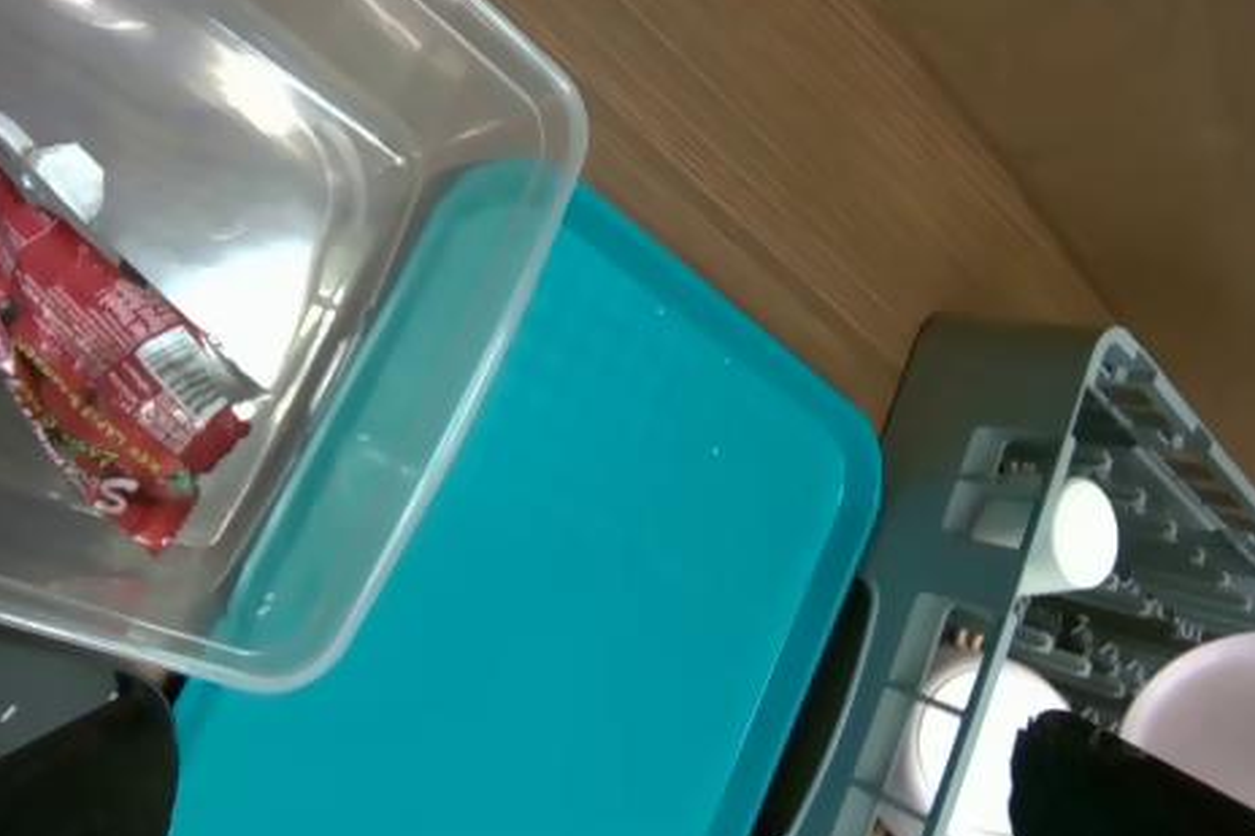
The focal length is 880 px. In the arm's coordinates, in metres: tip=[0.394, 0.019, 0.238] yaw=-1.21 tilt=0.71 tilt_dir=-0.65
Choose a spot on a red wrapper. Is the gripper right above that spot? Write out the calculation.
Red wrapper: at (117, 374)
Where the gripper would land: (181, 478)
Offset right in the image ≈ -0.016 m
Offset up in the image ≈ 0.032 m
Image right, in the arm's axes = (cos(yaw), sin(yaw)) = (cos(-1.21), sin(-1.21)) = (0.353, -0.936)
Image up, in the arm's axes = (-sin(yaw), cos(yaw)) = (0.936, 0.353)
Move = offset right × image right + offset up × image up = -0.016 × (0.353, -0.936) + 0.032 × (0.936, 0.353) = (0.024, 0.026) m
Goal = tip + move = (0.394, 0.019) + (0.024, 0.026) = (0.418, 0.045) m
Length of the move = √(0.024² + 0.026²) = 0.035 m
Lined up (within 0.02 m)? 0.035 ≥ 0.02, so no
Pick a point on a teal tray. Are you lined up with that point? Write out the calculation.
Teal tray: at (515, 767)
Where the gripper would land: (181, 478)
Offset right in the image ≈ 0.135 m
Offset up in the image ≈ -0.143 m
Image right, in the arm's axes = (cos(yaw), sin(yaw)) = (cos(-1.21), sin(-1.21)) = (0.353, -0.936)
Image up, in the arm's axes = (-sin(yaw), cos(yaw)) = (0.936, 0.353)
Move = offset right × image right + offset up × image up = 0.135 × (0.353, -0.936) + (-0.143) × (0.936, 0.353) = (-0.086, -0.177) m
Goal = tip + move = (0.394, 0.019) + (-0.086, -0.177) = (0.308, -0.158) m
Length of the move = √((-0.086)² + (-0.177)²) = 0.197 m
Lined up (within 0.02 m)? 0.197 ≥ 0.02, so no
